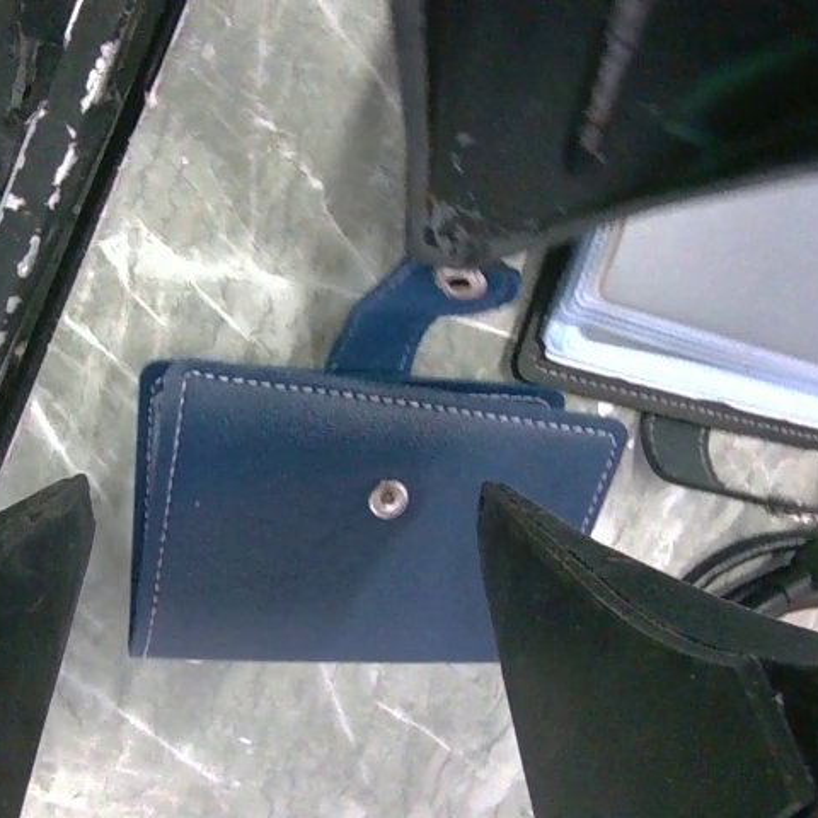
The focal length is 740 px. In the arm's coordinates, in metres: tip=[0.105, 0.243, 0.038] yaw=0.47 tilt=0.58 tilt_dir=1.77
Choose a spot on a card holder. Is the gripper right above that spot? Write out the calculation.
Card holder: pixel (312, 476)
Going straight down, the gripper lands at: (273, 478)
Offset right in the picture ≈ 0.008 m
Offset up in the picture ≈ 0.000 m
Picture right, in the arm's axes = (cos(yaw), sin(yaw)) = (cos(0.47), sin(0.47)) = (0.892, 0.453)
Picture up, in the arm's axes = (-sin(yaw), cos(yaw)) = (-0.453, 0.892)
Move = offset right × picture right + offset up × picture up = 0.008 × (0.892, 0.453) + 0.000 × (-0.453, 0.892) = (0.007, 0.004) m
Target = tip + move = (0.105, 0.243) + (0.007, 0.004) = (0.112, 0.247) m
Distance to move = √(0.007² + 0.004²) = 0.008 m
Lined up (within 0.02 m)? 0.008 < 0.02, so yes
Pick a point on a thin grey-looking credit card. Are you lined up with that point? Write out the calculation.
Thin grey-looking credit card: pixel (789, 264)
Going straight down, the gripper lands at: (273, 478)
Offset right in the picture ≈ 0.125 m
Offset up in the picture ≈ 0.042 m
Picture right, in the arm's axes = (cos(yaw), sin(yaw)) = (cos(0.47), sin(0.47)) = (0.892, 0.453)
Picture up, in the arm's axes = (-sin(yaw), cos(yaw)) = (-0.453, 0.892)
Move = offset right × picture right + offset up × picture up = 0.125 × (0.892, 0.453) + 0.042 × (-0.453, 0.892) = (0.092, 0.094) m
Target = tip + move = (0.105, 0.243) + (0.092, 0.094) = (0.197, 0.337) m
Distance to move = √(0.092² + 0.094²) = 0.132 m
Lined up (within 0.02 m)? 0.132 ≥ 0.02, so no
